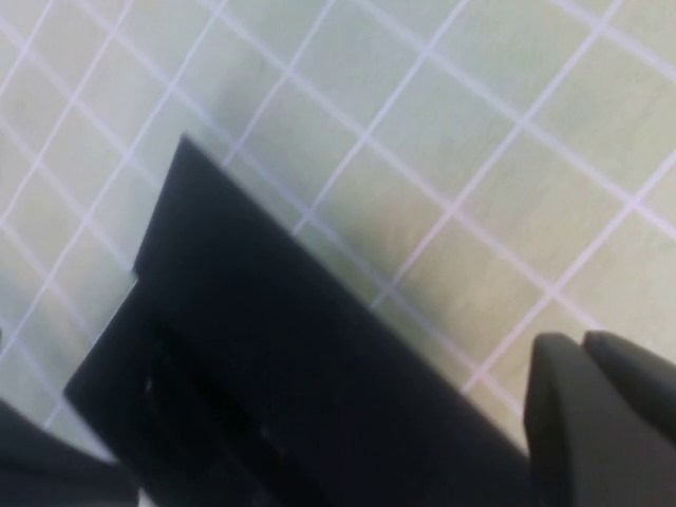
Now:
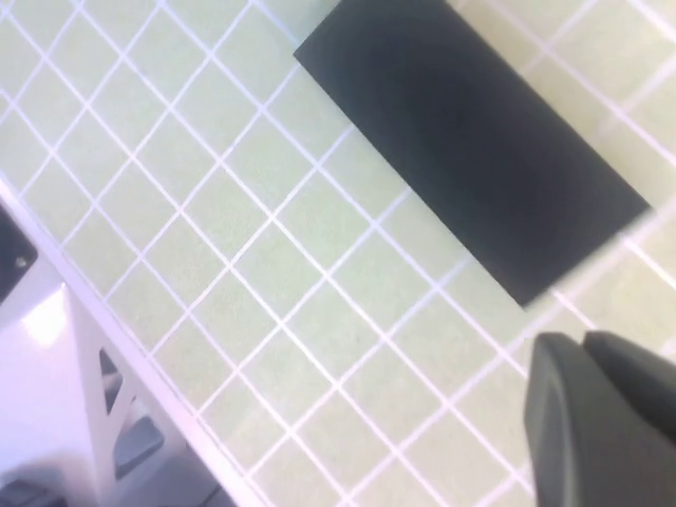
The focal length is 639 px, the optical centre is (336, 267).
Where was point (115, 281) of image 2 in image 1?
out of view
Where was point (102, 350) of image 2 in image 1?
out of view
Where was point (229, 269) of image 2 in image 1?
out of view
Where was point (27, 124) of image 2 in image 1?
out of view
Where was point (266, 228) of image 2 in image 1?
out of view
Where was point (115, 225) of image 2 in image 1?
out of view
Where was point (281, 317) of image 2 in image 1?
out of view
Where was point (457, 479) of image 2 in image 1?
out of view
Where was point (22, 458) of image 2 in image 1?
out of view
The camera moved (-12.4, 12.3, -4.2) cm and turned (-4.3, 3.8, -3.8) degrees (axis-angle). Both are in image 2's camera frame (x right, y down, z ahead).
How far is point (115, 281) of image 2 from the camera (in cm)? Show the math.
Match in image 1: out of view, so can't triangulate
Depth ≈ 40.6 cm
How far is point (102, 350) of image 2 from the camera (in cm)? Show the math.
Match in image 1: out of view, so can't triangulate
Depth ≈ 46.5 cm
